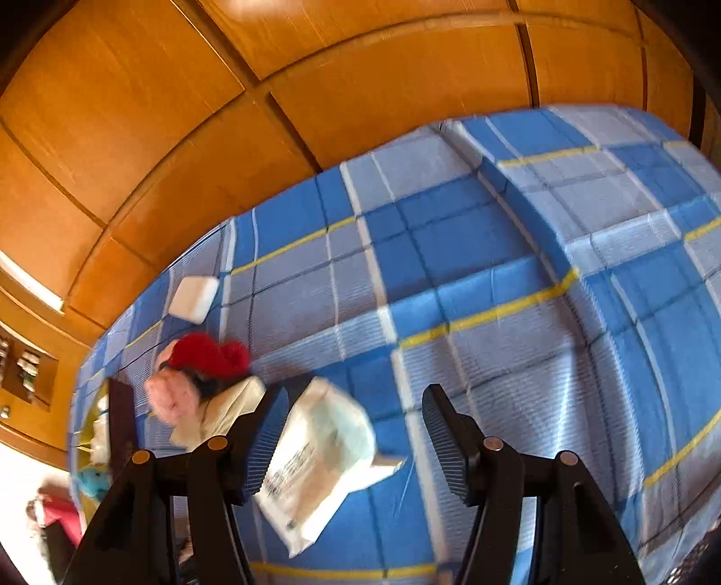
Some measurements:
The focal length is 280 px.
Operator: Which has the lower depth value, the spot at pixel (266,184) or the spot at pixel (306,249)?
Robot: the spot at pixel (306,249)
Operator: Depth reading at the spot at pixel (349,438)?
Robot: 5.9 in
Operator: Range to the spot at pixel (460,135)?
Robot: 10.2 in
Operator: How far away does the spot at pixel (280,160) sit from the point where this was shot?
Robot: 13.7 in
